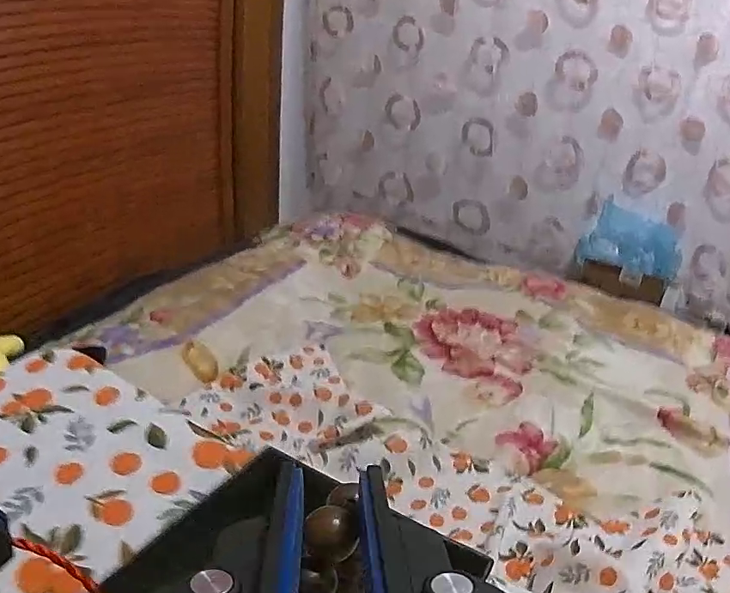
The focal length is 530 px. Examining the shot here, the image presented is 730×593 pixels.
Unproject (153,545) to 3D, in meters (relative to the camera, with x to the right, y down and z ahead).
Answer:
(-0.091, 0.106, 0.197)

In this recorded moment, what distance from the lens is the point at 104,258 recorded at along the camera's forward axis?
1012mm

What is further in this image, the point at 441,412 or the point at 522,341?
the point at 522,341

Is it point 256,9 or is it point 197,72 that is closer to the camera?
point 197,72

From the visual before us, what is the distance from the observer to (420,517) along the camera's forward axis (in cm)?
61.2

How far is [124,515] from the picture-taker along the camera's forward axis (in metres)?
0.27

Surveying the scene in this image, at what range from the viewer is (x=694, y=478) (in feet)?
2.28

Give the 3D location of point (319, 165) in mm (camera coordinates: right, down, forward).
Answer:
(-193, -583, 2288)

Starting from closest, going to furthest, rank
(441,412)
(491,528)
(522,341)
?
(491,528)
(441,412)
(522,341)

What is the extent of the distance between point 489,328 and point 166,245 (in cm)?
75.0

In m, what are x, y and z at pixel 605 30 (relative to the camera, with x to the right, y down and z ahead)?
(0.845, -0.949, 1.552)

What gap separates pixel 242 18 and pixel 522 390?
3.461 ft

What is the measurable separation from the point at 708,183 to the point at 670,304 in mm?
465

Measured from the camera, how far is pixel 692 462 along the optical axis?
731 millimetres

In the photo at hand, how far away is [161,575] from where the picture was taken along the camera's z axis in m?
0.20

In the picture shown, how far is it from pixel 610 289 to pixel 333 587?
5.706 feet

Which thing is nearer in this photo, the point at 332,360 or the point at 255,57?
the point at 332,360

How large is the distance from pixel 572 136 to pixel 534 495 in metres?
1.50

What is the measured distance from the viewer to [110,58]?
34.68 inches

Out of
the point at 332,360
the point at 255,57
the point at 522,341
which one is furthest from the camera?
the point at 255,57

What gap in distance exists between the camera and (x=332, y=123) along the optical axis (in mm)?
2180

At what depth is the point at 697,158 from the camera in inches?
61.31

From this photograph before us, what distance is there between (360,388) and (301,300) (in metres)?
0.30
